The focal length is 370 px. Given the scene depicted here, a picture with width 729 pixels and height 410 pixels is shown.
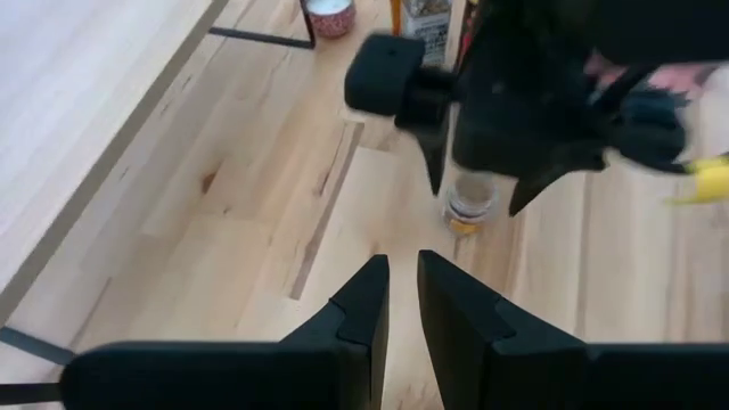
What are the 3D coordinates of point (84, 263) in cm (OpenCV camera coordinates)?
(-26.7, 5.2, 34.5)

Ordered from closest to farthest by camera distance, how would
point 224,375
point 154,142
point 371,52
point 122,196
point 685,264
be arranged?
point 224,375 < point 371,52 < point 685,264 < point 122,196 < point 154,142

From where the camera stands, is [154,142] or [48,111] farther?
[154,142]

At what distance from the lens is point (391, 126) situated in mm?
391

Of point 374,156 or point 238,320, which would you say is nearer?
point 238,320

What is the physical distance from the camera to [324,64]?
43.9 centimetres

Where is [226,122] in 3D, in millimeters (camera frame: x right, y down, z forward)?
(-157, -96, 409)

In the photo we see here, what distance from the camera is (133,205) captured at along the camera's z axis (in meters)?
0.370

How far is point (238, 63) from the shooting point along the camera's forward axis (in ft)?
1.475

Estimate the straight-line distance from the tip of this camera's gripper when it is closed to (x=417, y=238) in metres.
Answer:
0.228

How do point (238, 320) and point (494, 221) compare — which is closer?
point (238, 320)

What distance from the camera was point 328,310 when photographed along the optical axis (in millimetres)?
71

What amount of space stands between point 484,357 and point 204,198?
0.360 m

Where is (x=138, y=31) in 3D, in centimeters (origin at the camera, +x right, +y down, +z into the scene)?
(-16.5, -12.8, 26.3)

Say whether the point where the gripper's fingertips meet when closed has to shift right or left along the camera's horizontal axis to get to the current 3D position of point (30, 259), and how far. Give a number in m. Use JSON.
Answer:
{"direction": "left", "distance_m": 0.187}

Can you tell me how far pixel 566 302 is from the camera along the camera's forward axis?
30.1 cm

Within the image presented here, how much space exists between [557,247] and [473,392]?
0.975 feet

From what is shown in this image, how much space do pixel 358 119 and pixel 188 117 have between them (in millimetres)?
194

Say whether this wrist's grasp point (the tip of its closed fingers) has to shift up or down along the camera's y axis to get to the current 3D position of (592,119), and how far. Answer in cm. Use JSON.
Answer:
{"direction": "up", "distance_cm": 5.6}

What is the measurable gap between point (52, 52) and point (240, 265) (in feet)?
0.687

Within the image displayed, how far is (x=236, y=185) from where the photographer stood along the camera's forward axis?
0.372 meters

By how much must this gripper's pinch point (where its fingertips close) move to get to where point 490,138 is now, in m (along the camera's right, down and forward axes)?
(0.043, -0.049, 0.048)

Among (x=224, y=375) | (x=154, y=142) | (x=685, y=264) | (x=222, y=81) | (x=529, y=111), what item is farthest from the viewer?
(x=222, y=81)

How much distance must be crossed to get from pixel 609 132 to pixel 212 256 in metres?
0.318

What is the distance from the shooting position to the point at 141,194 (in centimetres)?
37.6

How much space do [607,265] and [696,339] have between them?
0.078 metres

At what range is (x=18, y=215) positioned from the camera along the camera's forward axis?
0.658 ft
